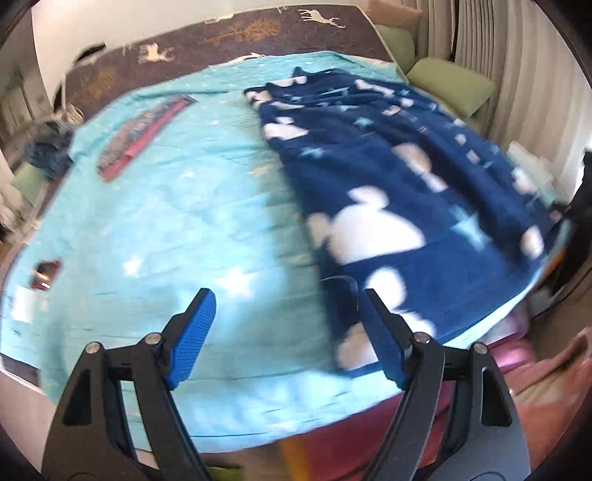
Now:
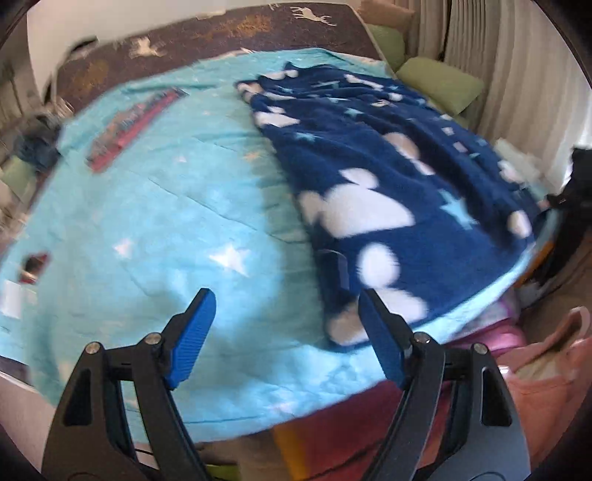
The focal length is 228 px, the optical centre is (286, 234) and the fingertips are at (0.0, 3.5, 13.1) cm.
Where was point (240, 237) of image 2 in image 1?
[246, 259]
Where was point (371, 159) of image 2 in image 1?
[382, 175]
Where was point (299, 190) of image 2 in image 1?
[307, 210]
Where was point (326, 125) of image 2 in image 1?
[335, 137]
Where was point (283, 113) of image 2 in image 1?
[292, 123]
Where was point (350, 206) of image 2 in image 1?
[359, 229]
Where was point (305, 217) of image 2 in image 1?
[312, 239]
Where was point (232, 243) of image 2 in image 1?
[238, 266]
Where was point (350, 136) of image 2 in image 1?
[359, 149]
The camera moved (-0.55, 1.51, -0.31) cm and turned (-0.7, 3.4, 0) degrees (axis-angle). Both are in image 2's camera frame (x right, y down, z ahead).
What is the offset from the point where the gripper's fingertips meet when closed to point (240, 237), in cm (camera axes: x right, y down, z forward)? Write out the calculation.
Same point in image 1: (246, 259)
Lens distortion: small
Without the rotation = (246, 259) rotated by (0.7, -3.4, 0) degrees = (232, 256)
Parallax in y = 256 - 237 = 19 px
Pixels from centre = 256 - 234 = 22 px
Depth = (focal length × move down - pixels from centre × move ahead) / parallax = (228 × 1.51 - 22 × (-0.31)) / 19 = (344.28 - (-6.82)) / 19 = 351.1 / 19 = 18.5 cm
Right of the camera = (x - centre x) × depth / focal length = (240 - 286) × 18.5 / 228 = -3.7 cm
Down from the camera = (y - centre y) × depth / focal length = (237 - 234) × 18.5 / 228 = 0.2 cm
Offset = (right, down, depth) - fingertips = (-3.7, 0.2, 18.5) - (0.0, 3.5, 13.1) = (-3.7, -3.3, 5.4) cm
Between the fingers? no
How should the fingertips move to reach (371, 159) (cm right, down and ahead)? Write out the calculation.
Same point in image 1: (382, 175)
Lens distortion: too large to triangulate
Depth by eye ≈ 18.6 cm
Right of the camera ≈ 7.7 cm
Down from the camera ≈ -6.7 cm
Offset = (right, down, depth) - fingertips = (7.7, -6.7, 18.6) - (0.0, 3.5, 13.1) = (7.7, -10.2, 5.5) cm
Between the fingers? no
